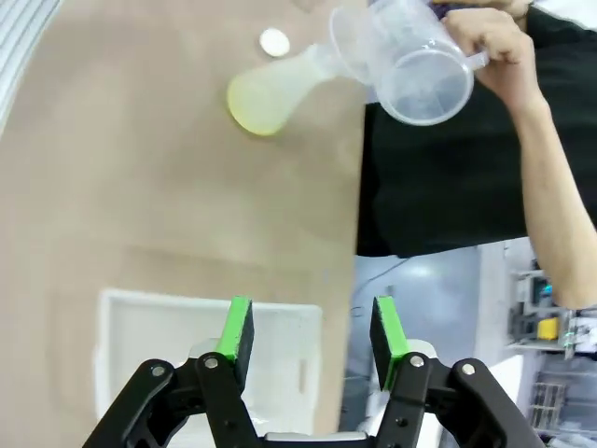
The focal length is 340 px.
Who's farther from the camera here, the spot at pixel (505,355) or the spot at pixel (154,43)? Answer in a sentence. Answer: Of the spot at pixel (505,355) and the spot at pixel (154,43), the one farther from the camera is the spot at pixel (505,355).
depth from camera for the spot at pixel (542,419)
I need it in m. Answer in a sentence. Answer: The spot at pixel (542,419) sits 4.18 m from the camera.
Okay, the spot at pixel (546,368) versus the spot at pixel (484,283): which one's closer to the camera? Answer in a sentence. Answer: Between the spot at pixel (546,368) and the spot at pixel (484,283), the one that comes first in depth is the spot at pixel (484,283).
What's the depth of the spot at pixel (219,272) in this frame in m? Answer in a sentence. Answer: The z-distance from the camera to the spot at pixel (219,272) is 0.45 m.
